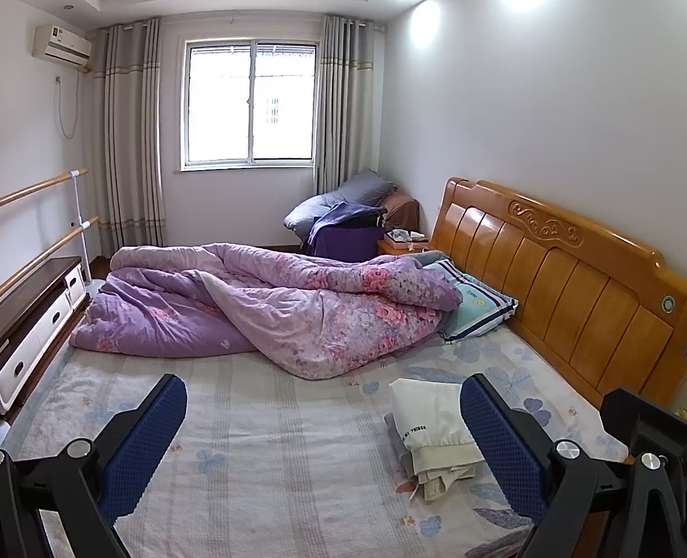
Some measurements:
Question: distance from the wooden headboard at (576, 288) to the rumpled purple quilt at (278, 305)? Use a full sentence.
Answer: The vector from the wooden headboard at (576, 288) to the rumpled purple quilt at (278, 305) has a length of 1.22 metres.

Question: distance from the point at (64, 81) to the bed at (267, 507)? Use a full sentence.
Answer: The vector from the point at (64, 81) to the bed at (267, 507) has a length of 3.59 metres.

Question: distance from the point at (72, 224) to the point at (474, 294)? Use a full sentence.
Answer: The vector from the point at (72, 224) to the point at (474, 294) has a length of 3.26 metres.

